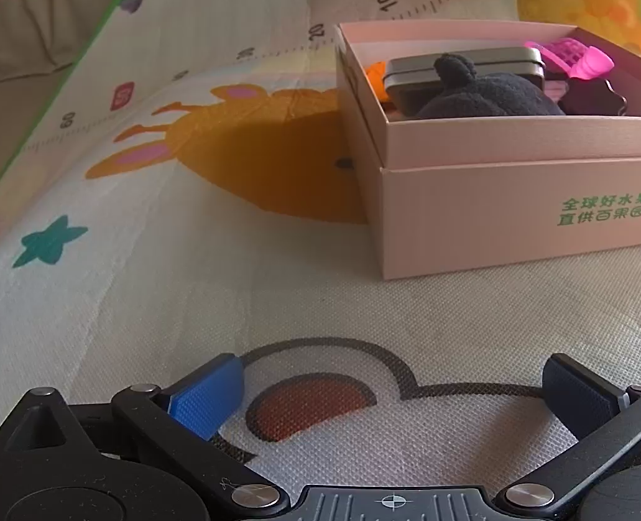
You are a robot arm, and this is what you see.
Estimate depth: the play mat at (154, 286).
19.5cm.
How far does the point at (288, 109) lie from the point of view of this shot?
34.7cm.
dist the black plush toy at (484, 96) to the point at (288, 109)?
20.5cm.
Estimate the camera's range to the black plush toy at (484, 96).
17.0cm.
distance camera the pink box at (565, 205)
17.0cm.
